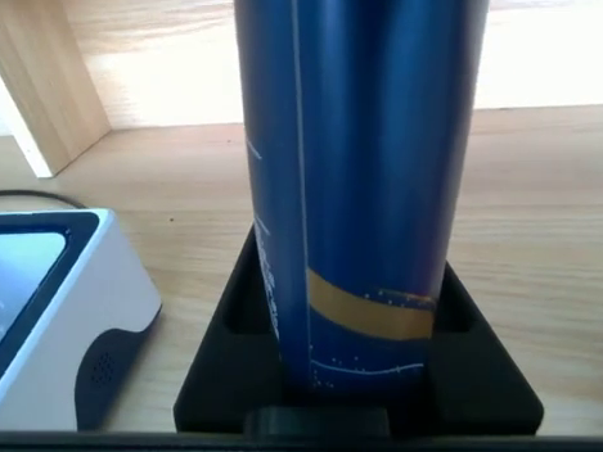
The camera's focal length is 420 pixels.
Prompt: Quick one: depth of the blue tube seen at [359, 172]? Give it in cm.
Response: 5 cm, roughly.

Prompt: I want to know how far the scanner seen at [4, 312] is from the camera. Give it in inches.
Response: Around 6 in.

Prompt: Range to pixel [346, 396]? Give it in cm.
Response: The camera is 7 cm from pixel [346, 396].

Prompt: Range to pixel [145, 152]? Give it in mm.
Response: 409 mm from the camera.

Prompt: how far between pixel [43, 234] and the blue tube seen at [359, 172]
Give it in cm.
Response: Around 19 cm.

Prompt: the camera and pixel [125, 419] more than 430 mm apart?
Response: No

